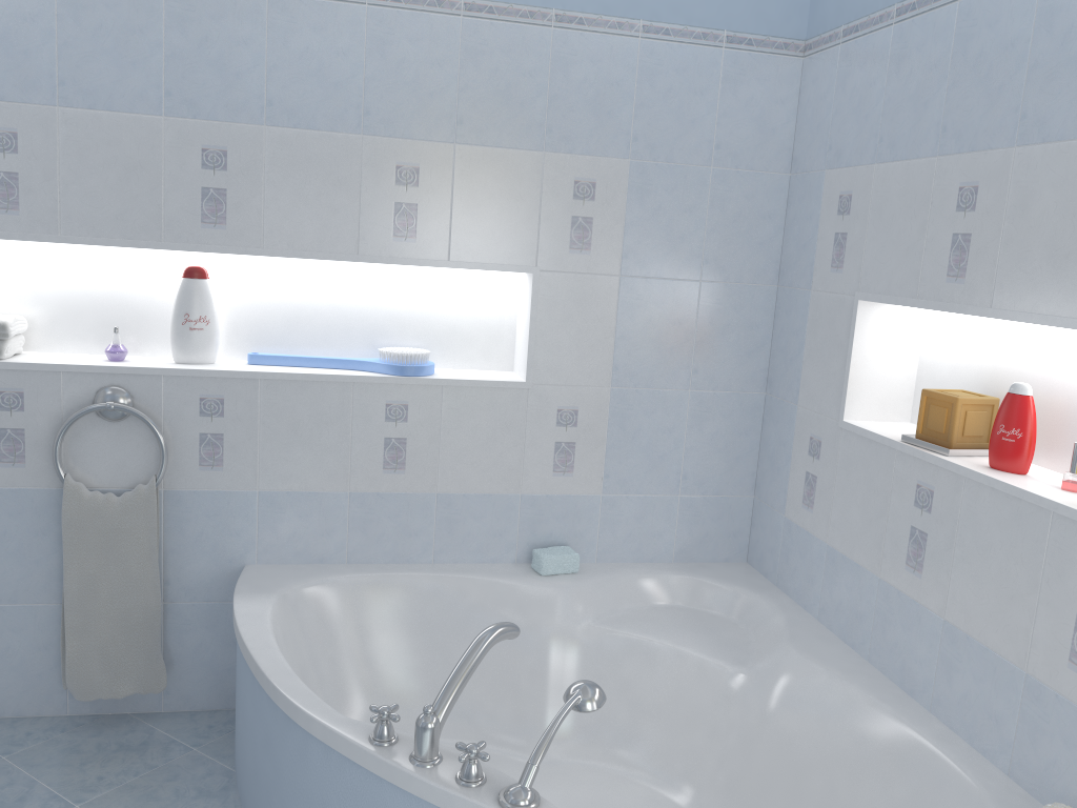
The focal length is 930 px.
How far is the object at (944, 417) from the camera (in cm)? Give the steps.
Edge pixels: (901, 437), (990, 437)
Physical size ≈ 20.4 cm
Size in pixels = 990 - 901 = 89 px
Distance = focal length * physical size / size in pixels = 930 * 20.4 / 89 = 213.2 cm
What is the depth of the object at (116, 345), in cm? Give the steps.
Edge pixels: (118, 329), (106, 358)
Physical size ≈ 8.5 cm
Size in pixels = sqrt((118 - 106)^2 + (358 - 329)^2) = 31 px
Distance = focal length * physical size / size in pixels = 930 * 8.5 / 31 = 255.0 cm
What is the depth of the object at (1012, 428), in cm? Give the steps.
Edge pixels: (1022, 382), (1007, 472)
Physical size ≈ 19.0 cm
Size in pixels = sqrt((1022 - 1007)^2 + (472 - 382)^2) = 91 px
Distance = focal length * physical size / size in pixels = 930 * 19.0 / 91 = 194.2 cm
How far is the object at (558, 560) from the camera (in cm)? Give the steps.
Edge pixels: (531, 563), (579, 558)
Physical size ≈ 14.7 cm
Size in pixels = sqrt((579 - 531)^2 + (563 - 558)^2) = 48 px
Distance = focal length * physical size / size in pixels = 930 * 14.7 / 48 = 284.8 cm
